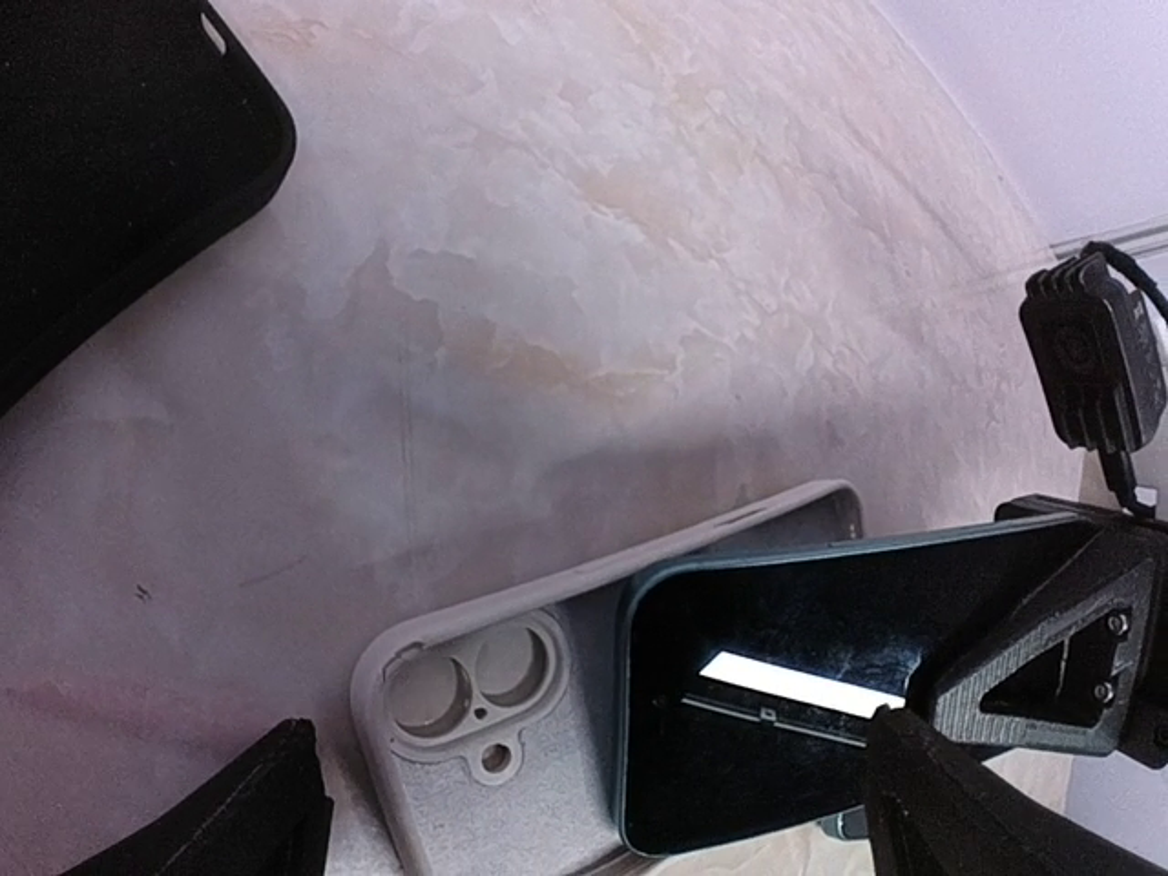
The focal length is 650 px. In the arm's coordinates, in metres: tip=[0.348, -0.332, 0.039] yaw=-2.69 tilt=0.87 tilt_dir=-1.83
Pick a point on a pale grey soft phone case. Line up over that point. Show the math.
Pale grey soft phone case: pixel (566, 630)
Going straight down, the gripper lands at: (493, 718)
Gap right in the picture: about 0.018 m
Gap up in the picture: about 0.016 m
Picture right, in the arm's axes = (cos(yaw), sin(yaw)) = (cos(-2.69), sin(-2.69)) = (-0.900, -0.436)
Picture up, in the arm's axes = (-sin(yaw), cos(yaw)) = (0.436, -0.900)
Move = gap right * picture right + gap up * picture up = 0.018 * (-0.900, -0.436) + 0.016 * (0.436, -0.900) = (-0.009, -0.022) m
Goal = tip + move = (0.348, -0.332) + (-0.009, -0.022) = (0.339, -0.354) m
Length of the move = sqrt((-0.009)^2 + (-0.022)^2) = 0.024 m
Lined up to begin with (within 0.02 m)? 0.024 >= 0.02, so no
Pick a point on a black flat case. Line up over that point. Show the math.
Black flat case: pixel (110, 165)
Going straight down, the gripper lands at: (493, 718)
Gap right in the picture: about -0.081 m
Gap up in the picture: about 0.096 m
Picture right, in the arm's axes = (cos(yaw), sin(yaw)) = (cos(-2.69), sin(-2.69)) = (-0.900, -0.436)
Picture up, in the arm's axes = (-sin(yaw), cos(yaw)) = (0.436, -0.900)
Move = gap right * picture right + gap up * picture up = -0.081 * (-0.900, -0.436) + 0.096 * (0.436, -0.900) = (0.115, -0.051) m
Goal = tip + move = (0.348, -0.332) + (0.115, -0.051) = (0.463, -0.383) m
Length of the move = sqrt(0.115^2 + (-0.051)^2) = 0.126 m
Lined up to begin with (within 0.02 m)? 0.126 >= 0.02, so no
